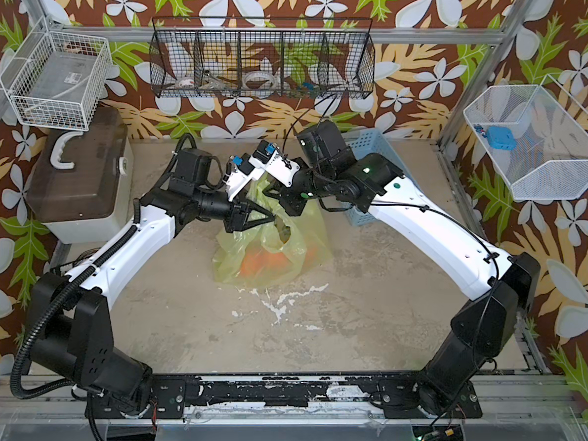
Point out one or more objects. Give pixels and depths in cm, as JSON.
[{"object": "black wire basket", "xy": [241, 58], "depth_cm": 98.8}]
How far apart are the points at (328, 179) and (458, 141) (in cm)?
82.6
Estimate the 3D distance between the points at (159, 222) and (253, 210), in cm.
20.3
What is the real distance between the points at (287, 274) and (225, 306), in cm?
18.8
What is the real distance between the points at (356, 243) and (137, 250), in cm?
65.2
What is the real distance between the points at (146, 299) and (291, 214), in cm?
46.1
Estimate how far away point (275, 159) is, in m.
0.649
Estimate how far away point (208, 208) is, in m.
0.692
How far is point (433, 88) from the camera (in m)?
1.109
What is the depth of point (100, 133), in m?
0.961
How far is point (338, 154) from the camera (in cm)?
58.2
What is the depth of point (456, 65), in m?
1.046
